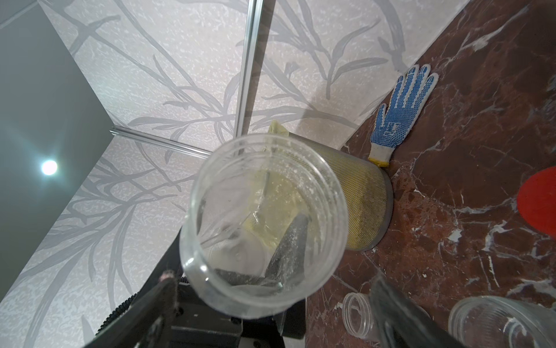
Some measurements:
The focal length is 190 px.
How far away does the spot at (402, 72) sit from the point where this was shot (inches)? Around 19.9 in.
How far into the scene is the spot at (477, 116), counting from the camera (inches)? I'd estimate 11.7 in.
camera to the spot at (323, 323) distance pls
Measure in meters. I'd say 0.570 m.
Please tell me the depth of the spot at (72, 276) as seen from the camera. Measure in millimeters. Estimated at 640 mm.
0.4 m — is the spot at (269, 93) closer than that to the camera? No
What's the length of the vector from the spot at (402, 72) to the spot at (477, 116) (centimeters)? Approximately 26.7 cm.
